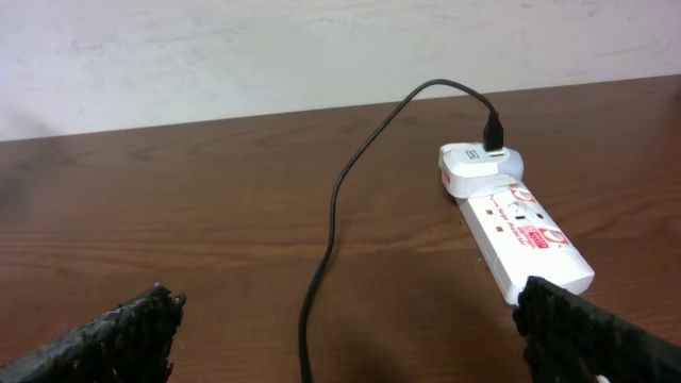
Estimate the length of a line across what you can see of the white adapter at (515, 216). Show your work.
True size ≈ 6.8 cm
Edge pixels: (475, 238), (540, 204)
Apparent size = √((540 - 475)² + (238 - 204)²) = 73 px
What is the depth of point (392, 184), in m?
0.400
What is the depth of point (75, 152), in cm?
56.3
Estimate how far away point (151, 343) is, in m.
0.084
